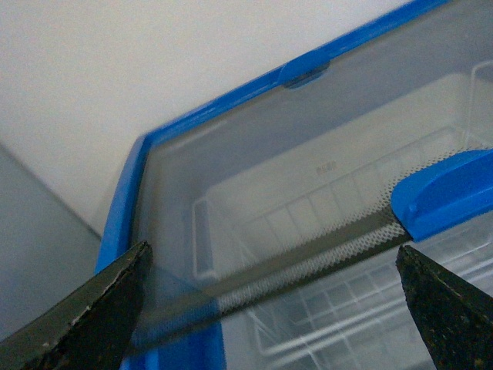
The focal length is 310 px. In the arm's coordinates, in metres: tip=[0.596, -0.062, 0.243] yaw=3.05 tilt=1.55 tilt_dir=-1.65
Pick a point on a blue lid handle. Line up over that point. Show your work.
Blue lid handle: at (447, 193)
Going straight down, the gripper lands at: (341, 363)
Offset right in the picture ≈ 0.083 m
Offset up in the picture ≈ 0.069 m
Picture right, in the arm's axes = (cos(yaw), sin(yaw)) = (cos(3.05), sin(3.05)) = (-0.996, 0.091)
Picture up, in the arm's axes = (-sin(yaw), cos(yaw)) = (-0.091, -0.996)
Move = offset right × picture right + offset up × picture up = 0.083 × (-0.996, 0.091) + 0.069 × (-0.091, -0.996) = (-0.089, -0.061) m
New position = tip + move = (0.596, -0.062) + (-0.089, -0.061) = (0.507, -0.123) m
Distance to move = √((-0.089)² + (-0.061)²) = 0.108 m
Lined up before moving (within 0.02 m)? 0.108 ≥ 0.02, so no
